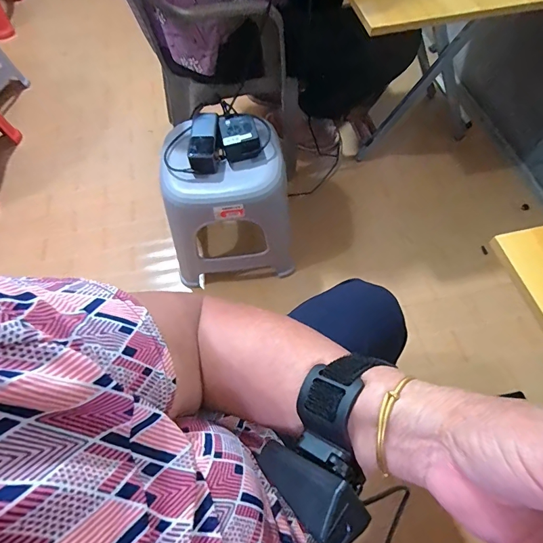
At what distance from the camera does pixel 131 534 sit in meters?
0.15

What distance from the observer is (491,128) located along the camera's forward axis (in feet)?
3.57

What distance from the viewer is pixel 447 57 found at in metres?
0.88

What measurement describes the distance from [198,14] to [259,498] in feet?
2.63

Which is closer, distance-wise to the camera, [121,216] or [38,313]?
[38,313]

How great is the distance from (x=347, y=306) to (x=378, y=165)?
2.518 ft

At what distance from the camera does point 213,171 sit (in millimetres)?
741

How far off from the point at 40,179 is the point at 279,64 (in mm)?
790

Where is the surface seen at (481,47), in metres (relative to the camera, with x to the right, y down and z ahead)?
(0.588, -0.626, 1.056)

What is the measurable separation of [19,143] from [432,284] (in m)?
1.34

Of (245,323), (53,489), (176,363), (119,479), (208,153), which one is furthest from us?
(208,153)

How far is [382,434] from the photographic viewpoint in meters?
0.20

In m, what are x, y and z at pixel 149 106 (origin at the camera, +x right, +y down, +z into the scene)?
(-0.428, -0.580, 1.328)

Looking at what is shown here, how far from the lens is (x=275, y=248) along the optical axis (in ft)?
3.02

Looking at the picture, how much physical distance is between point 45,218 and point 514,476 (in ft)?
4.02

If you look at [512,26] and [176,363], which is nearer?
[176,363]

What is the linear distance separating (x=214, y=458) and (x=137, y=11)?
0.95 meters

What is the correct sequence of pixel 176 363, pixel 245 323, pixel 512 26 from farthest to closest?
1. pixel 512 26
2. pixel 245 323
3. pixel 176 363

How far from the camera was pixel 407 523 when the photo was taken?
0.66 meters

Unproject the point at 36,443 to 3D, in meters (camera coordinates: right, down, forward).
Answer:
(-0.087, 0.064, 0.139)

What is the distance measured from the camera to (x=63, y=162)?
1.13m

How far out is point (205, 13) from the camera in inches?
28.05
